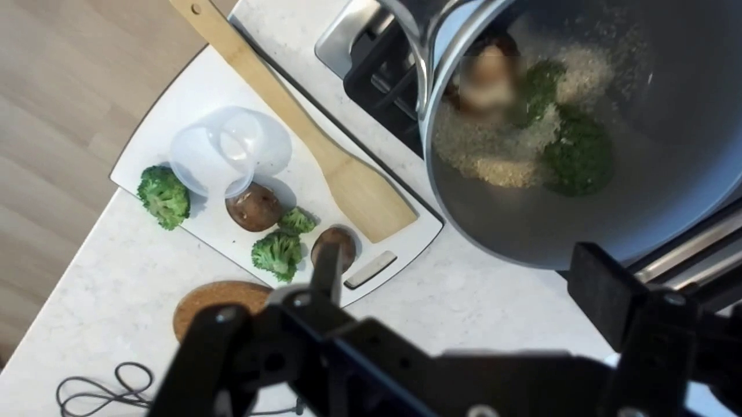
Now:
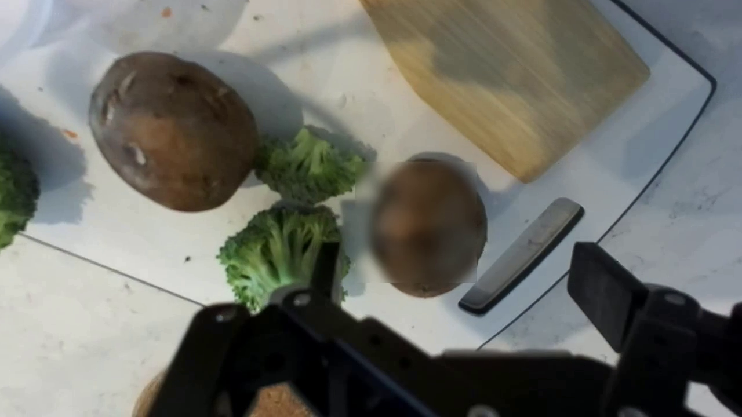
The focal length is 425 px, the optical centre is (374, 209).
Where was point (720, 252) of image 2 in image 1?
[453, 285]
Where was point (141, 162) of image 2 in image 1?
[244, 217]
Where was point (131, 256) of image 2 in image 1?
[209, 235]
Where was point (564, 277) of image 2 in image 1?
[388, 282]
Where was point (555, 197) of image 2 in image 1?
[385, 250]
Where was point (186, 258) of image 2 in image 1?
[233, 241]
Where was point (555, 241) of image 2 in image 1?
[385, 266]
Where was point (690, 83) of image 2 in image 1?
[433, 223]
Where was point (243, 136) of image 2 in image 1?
[277, 215]
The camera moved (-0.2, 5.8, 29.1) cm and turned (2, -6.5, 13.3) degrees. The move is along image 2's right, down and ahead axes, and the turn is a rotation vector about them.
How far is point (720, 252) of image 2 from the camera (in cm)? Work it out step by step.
Same point in image 1: (453, 285)
Lens distortion: small
Corrected for the turn = (453, 285) rotated by (-2, 6.5, -13.3) degrees = (522, 276)
Parallax in x = 522 - 720 = -198 px
Pixels from centre = 522 - 374 = 148 px
Depth = (focal length * move right - pixels from centre * move ahead) / parallax = (425 * (-0.2) - 148 * 29.1) / (-198) = (-85 - 4306.8) / (-198) = -4391.8 / (-198) = 22.2 cm
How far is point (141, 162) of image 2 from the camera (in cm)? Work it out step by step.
Same point in image 1: (244, 217)
Lens distortion: small
Corrected for the turn = (244, 217) rotated by (-2, 6.5, -13.3) degrees = (301, 255)
Parallax in x = 301 - 141 = 160 px
Pixels from centre = 301 - 374 = -73 px
Depth = (focal length * move right - pixels from centre * move ahead) / parallax = (425 * (-0.2) - (-73) * 29.1) / 160 = (-85 - (-2124.3)) / 160 = 2039.3 / 160 = 12.7 cm
